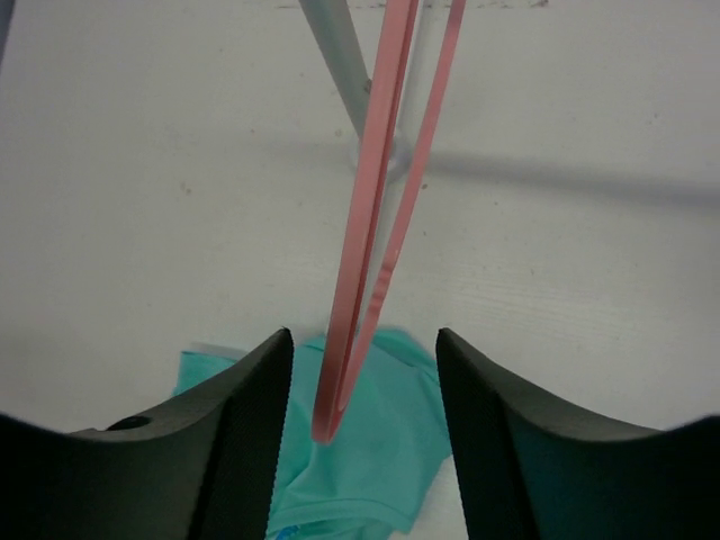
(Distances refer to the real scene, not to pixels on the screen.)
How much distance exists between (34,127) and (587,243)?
2.152 ft

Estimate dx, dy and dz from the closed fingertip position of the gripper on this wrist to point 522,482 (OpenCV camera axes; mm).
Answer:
(26, 15, -79)

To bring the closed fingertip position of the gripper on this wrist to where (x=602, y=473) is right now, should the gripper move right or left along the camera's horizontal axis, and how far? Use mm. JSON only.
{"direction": "right", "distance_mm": 27}

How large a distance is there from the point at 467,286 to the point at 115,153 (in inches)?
17.12

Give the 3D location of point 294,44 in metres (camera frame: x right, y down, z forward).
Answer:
(-0.083, -0.258, 0.488)

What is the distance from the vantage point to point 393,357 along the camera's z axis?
0.416 meters

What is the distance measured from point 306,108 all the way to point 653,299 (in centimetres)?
38.9

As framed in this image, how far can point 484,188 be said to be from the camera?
431mm

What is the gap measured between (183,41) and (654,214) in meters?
0.540

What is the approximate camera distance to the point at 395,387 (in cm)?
38.4

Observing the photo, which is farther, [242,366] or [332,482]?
[332,482]

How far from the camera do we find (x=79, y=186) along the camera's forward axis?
1.721 ft

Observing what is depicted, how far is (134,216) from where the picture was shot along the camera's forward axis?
505 mm

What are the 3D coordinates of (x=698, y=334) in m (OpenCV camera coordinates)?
(0.288, 0.050, 0.382)

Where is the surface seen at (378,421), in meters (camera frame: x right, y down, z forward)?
(0.008, 0.126, 0.386)

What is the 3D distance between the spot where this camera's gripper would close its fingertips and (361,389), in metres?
0.253

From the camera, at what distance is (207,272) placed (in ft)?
1.574

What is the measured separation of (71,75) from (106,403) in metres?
0.403

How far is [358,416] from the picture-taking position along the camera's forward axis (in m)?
0.389

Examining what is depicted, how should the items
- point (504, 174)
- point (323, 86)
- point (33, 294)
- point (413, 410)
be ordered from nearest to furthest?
point (413, 410) < point (504, 174) < point (323, 86) < point (33, 294)

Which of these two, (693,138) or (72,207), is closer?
(693,138)

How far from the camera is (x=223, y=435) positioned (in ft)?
0.270

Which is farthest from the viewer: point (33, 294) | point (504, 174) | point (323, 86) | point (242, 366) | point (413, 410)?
point (33, 294)

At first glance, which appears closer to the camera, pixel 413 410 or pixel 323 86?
pixel 413 410

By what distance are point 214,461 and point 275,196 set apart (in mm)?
420

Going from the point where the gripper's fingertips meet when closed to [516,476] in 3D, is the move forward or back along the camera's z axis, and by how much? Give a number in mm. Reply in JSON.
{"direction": "back", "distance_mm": 76}

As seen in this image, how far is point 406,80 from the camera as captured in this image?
0.457 metres
